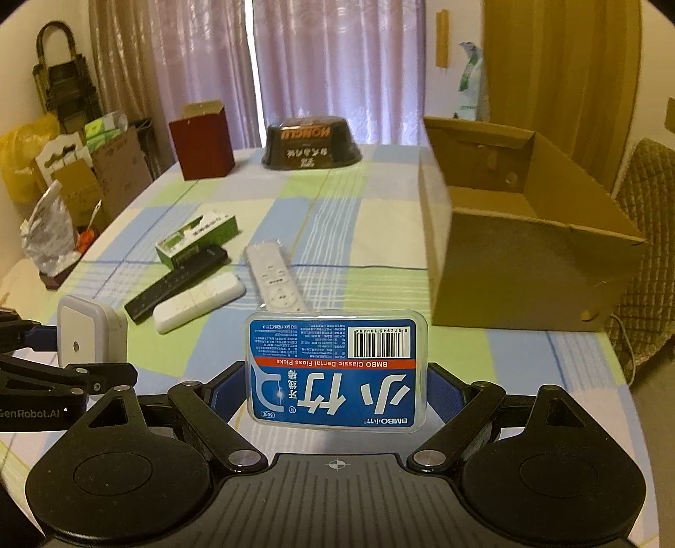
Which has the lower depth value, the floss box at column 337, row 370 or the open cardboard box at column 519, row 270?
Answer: The floss box, I think.
